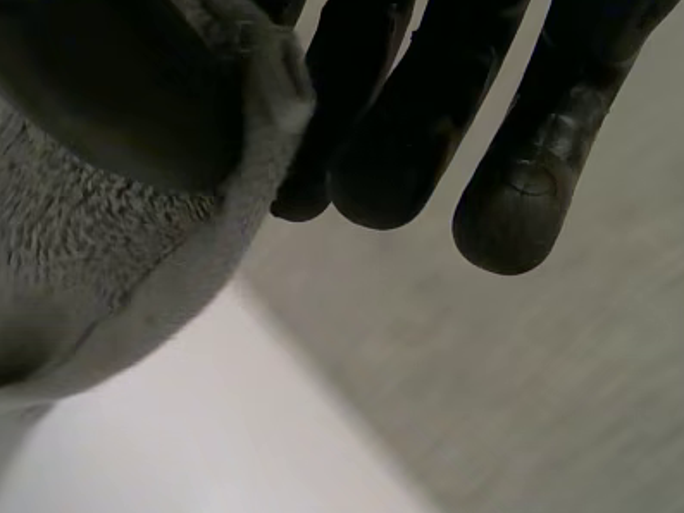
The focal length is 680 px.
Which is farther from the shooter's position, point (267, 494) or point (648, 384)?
point (648, 384)

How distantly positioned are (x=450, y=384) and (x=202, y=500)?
345 mm

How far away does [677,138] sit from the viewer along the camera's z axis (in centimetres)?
64.1

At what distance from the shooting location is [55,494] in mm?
337

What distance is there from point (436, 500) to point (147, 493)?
1.365 feet

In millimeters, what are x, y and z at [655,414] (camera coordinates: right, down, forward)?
(303, 153, 676)

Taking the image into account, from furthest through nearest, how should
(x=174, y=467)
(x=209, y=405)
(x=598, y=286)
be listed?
(x=598, y=286)
(x=209, y=405)
(x=174, y=467)

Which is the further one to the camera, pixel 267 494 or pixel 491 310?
pixel 491 310

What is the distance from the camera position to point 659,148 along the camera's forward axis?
0.65 m

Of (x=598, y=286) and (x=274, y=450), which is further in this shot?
(x=598, y=286)

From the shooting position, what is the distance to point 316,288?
723mm

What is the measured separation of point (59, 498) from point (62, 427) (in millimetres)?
48

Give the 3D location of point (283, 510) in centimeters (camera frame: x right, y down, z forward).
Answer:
(-4.4, 19.1, 50.2)

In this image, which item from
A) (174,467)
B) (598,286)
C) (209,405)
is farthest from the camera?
(598,286)

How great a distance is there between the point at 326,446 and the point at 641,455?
312 millimetres

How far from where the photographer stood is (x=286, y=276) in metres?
0.73

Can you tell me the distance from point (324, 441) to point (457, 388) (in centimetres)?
15.2

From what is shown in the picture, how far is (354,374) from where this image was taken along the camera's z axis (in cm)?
72.8

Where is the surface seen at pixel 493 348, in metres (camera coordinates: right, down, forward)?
(0.152, 0.093, 0.697)

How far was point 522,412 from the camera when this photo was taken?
700mm

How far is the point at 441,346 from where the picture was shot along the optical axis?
0.71m

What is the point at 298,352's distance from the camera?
73.5cm

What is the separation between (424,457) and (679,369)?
0.863 ft
